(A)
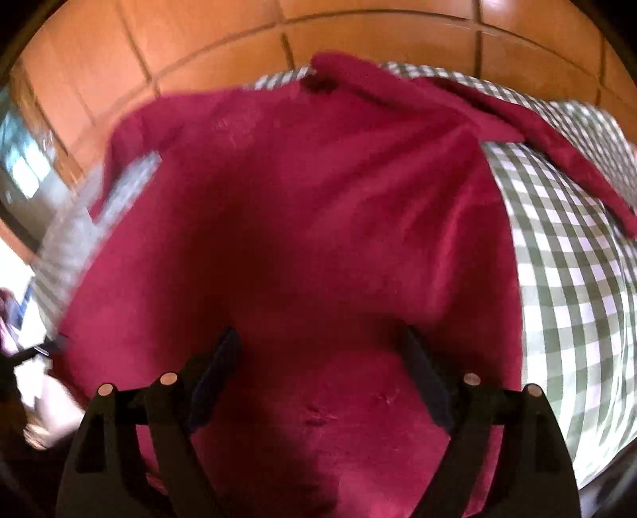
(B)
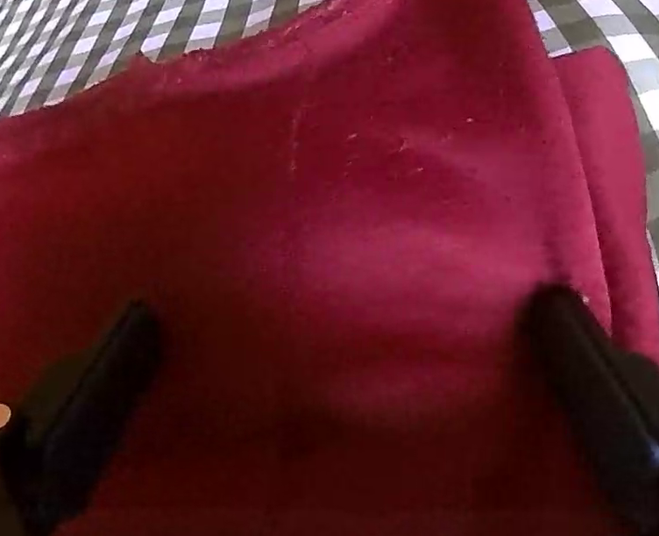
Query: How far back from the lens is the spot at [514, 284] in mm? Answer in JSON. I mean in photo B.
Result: {"answer_mm": 112}
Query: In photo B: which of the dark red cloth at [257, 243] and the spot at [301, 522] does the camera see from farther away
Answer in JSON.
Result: {"answer": "dark red cloth at [257, 243]"}
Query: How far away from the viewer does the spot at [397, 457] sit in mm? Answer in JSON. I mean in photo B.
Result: {"answer_mm": 103}
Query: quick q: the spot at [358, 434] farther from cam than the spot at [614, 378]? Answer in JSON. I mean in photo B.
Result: {"answer": true}
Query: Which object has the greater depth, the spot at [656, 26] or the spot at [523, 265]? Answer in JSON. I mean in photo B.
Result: {"answer": "spot at [656, 26]"}
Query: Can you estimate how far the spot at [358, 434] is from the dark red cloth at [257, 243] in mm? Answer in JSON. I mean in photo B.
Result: {"answer_mm": 52}
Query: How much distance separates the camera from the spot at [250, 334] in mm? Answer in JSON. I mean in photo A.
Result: {"answer_mm": 113}
